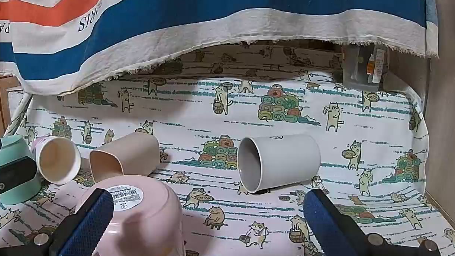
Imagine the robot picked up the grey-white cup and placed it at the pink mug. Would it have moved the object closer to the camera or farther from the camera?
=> Closer
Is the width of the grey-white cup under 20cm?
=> Yes
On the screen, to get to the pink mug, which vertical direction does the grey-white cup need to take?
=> Down
